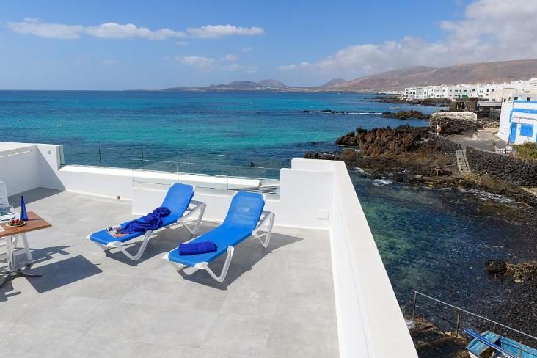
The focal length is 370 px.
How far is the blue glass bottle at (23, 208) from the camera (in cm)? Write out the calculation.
Endpoints: (22, 194), (24, 222)
Real size ≈ 32.9 cm
Size in the image = √((24 − 22)² + (222 − 194)²) = 28 px
Distance from the camera = focal length × real size / size in the image = 370 × 32.9 / 28 = 434.8 cm
